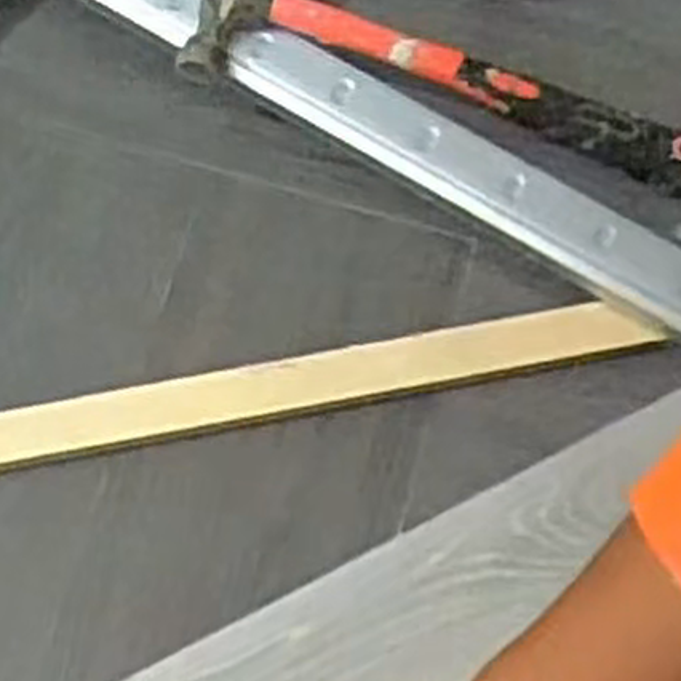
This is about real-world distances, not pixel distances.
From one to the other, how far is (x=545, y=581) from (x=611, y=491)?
0.185ft

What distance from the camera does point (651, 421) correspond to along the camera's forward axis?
2.200ft

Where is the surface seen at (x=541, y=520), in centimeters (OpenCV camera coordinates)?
(10.0, 9.0, 65.5)

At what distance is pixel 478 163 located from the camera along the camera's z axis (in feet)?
2.178

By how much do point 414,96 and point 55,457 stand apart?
0.265m

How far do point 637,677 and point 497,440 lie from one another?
0.238 metres

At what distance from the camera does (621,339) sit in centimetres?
67.4

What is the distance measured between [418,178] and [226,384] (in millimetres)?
146

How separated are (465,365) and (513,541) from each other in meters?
0.091

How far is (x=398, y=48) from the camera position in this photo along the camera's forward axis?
0.669m

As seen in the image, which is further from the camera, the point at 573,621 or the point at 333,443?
the point at 333,443

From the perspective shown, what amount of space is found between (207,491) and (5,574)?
110 millimetres

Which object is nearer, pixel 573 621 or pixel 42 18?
pixel 573 621

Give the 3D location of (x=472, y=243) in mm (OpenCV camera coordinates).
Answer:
(71, -52, 692)

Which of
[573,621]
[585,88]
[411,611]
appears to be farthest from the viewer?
[585,88]

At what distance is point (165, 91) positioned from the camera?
0.697 meters

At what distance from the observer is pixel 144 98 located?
0.696 m

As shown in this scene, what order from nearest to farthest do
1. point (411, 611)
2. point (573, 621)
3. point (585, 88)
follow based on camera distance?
point (573, 621) < point (411, 611) < point (585, 88)

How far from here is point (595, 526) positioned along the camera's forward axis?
65.7 centimetres

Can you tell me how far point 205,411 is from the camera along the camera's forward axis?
25.20 inches

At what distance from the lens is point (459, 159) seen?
0.663 metres

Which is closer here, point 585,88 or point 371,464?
point 371,464

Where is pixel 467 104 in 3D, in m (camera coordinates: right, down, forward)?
(0.068, -0.127, 0.684)
